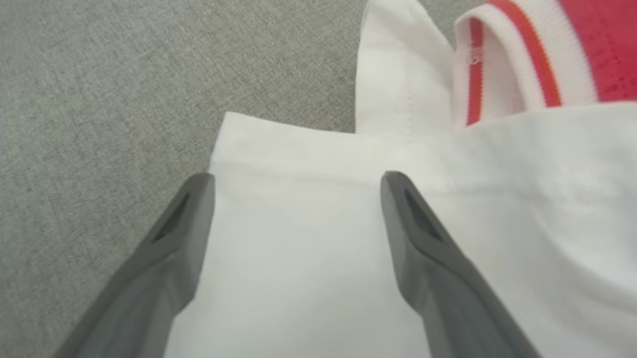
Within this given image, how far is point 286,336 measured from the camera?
11.9 cm

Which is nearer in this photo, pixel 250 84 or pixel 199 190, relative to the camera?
pixel 199 190

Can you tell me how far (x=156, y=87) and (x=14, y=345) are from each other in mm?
95

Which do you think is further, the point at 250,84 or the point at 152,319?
the point at 250,84

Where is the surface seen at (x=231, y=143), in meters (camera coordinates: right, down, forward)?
(-0.030, -0.012, 0.144)

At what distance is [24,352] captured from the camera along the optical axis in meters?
0.122

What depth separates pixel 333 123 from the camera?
157mm

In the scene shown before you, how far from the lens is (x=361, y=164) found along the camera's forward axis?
140mm

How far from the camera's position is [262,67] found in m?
0.167

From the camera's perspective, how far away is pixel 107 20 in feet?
0.577

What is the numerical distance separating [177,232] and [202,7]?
128 millimetres

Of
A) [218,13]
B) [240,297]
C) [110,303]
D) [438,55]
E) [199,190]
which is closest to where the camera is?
[110,303]

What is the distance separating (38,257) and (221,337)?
66mm

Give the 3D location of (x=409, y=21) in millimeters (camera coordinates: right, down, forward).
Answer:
(32, -55, 143)

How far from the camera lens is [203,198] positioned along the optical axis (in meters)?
0.102

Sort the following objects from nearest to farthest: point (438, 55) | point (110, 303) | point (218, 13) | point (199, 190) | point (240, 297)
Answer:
point (110, 303), point (199, 190), point (240, 297), point (438, 55), point (218, 13)

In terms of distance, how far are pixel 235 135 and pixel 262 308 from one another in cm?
5.8

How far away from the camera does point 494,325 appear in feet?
0.227

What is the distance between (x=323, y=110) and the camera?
160mm

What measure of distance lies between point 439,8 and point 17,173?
7.38 inches

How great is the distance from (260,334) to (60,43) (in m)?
0.146

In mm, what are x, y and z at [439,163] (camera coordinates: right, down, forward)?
(36, -5, 127)

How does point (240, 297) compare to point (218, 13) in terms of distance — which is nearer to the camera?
point (240, 297)
